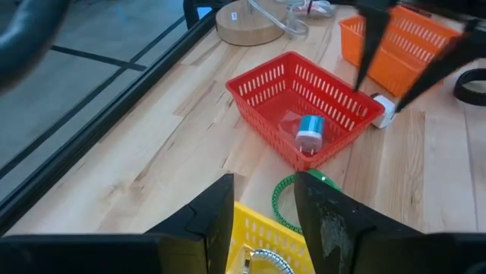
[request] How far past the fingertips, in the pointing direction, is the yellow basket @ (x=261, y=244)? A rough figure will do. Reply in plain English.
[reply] 72 millimeters forward.
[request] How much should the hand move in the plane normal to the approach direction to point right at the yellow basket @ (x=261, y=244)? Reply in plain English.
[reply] You'd move 4 millimeters right and 103 millimeters down.
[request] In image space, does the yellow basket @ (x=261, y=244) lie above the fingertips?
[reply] No.
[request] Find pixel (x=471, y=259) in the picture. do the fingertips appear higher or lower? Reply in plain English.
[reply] The fingertips are higher in the picture.
